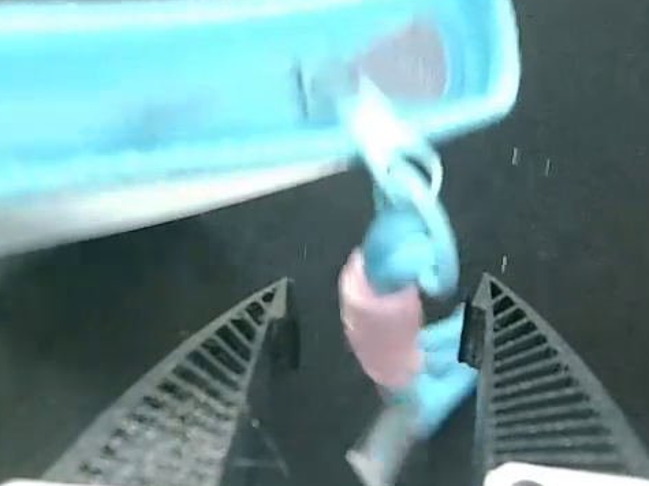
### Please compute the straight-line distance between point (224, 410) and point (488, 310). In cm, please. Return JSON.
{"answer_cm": 5.5}

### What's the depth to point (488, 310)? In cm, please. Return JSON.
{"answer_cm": 12.2}

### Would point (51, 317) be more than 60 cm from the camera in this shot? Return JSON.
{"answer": false}

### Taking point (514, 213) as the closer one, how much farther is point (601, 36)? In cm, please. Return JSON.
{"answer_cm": 6.0}

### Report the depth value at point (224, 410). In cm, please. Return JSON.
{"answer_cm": 9.6}

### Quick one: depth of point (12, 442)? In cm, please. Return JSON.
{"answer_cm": 23.2}

